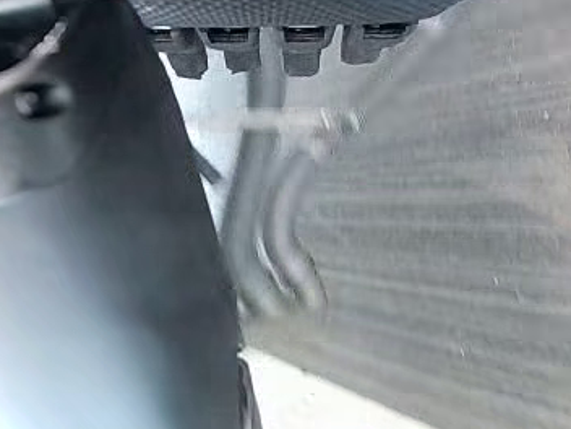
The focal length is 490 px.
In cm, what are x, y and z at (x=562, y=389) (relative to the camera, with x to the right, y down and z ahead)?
(38.3, 24.1, 71.6)

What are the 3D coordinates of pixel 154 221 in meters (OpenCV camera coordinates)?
(-0.017, 0.001, 0.062)

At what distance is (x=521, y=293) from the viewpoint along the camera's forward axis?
736mm

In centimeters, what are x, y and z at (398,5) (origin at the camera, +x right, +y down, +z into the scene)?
(1.9, -3.4, 7.9)

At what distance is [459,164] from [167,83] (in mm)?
766

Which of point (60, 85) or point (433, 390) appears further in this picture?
point (433, 390)

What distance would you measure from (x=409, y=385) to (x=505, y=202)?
387 millimetres

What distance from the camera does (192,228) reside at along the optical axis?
0.07 metres

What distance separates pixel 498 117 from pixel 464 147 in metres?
0.07

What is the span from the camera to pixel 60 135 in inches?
1.96

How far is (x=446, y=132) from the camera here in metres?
0.78

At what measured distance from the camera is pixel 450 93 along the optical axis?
76.6cm

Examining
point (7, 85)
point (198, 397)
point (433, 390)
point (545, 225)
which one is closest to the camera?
point (7, 85)

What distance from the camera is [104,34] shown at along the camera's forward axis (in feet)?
0.18

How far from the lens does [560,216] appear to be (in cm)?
67.7

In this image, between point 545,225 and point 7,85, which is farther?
point 545,225

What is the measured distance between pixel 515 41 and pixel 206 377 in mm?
743

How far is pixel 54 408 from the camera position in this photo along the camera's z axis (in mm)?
62

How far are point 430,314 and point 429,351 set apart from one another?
68mm

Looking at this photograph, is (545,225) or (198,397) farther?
(545,225)

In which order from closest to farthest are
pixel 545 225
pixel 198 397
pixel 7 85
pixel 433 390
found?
pixel 7 85, pixel 198 397, pixel 545 225, pixel 433 390

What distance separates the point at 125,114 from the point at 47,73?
11 millimetres

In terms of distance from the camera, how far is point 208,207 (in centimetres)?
7.6
